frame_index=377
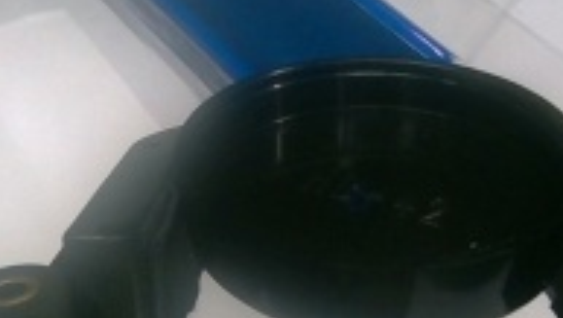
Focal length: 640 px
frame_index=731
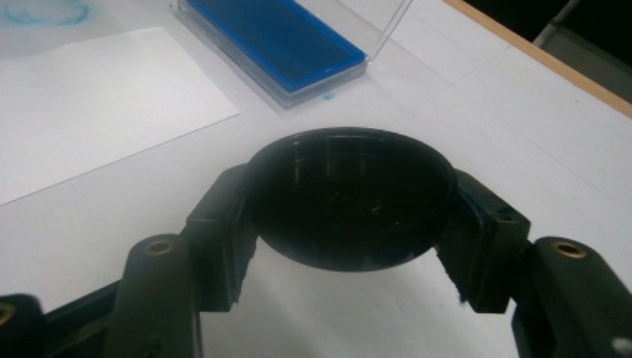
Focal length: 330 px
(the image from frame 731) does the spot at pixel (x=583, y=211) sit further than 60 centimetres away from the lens no
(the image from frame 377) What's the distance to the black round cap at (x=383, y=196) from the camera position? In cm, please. 9 centimetres
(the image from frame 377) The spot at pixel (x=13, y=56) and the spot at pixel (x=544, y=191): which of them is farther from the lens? the spot at pixel (x=13, y=56)
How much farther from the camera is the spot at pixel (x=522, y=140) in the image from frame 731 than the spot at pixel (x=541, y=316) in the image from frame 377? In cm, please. 7 centimetres
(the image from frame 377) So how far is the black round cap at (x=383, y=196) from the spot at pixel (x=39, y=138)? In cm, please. 16 centimetres
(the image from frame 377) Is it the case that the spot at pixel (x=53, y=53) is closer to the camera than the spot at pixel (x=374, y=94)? no
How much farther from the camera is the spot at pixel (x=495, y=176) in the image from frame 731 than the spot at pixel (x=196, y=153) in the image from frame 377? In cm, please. 15 centimetres
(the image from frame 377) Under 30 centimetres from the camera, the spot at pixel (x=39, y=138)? yes
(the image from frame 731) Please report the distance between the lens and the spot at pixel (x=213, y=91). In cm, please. 22 centimetres
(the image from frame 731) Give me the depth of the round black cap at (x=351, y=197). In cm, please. 9 centimetres
